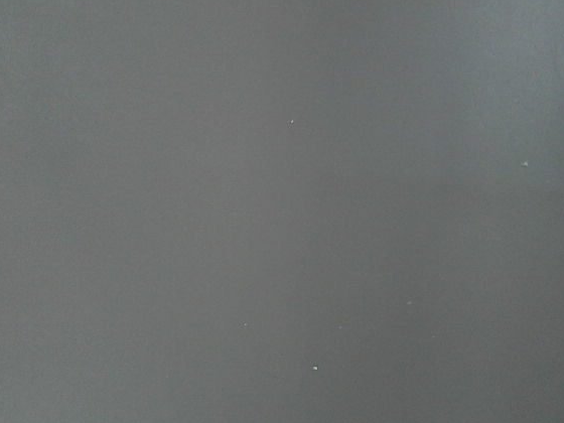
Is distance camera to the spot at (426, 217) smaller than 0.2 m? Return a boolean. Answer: False
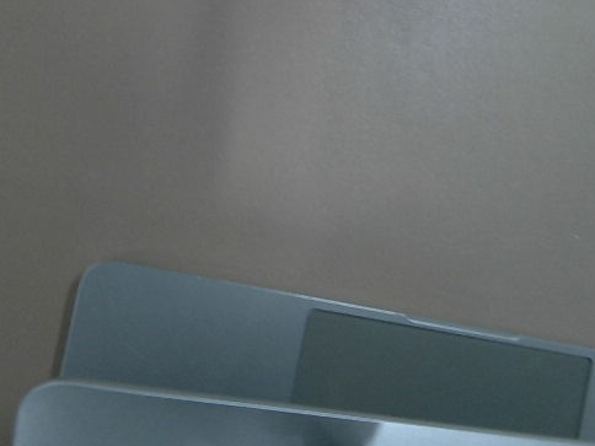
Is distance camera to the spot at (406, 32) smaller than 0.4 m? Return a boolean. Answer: True
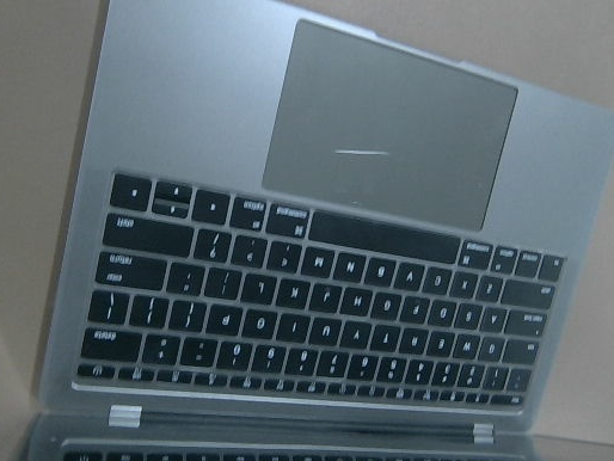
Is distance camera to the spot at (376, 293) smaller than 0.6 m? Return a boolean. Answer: True
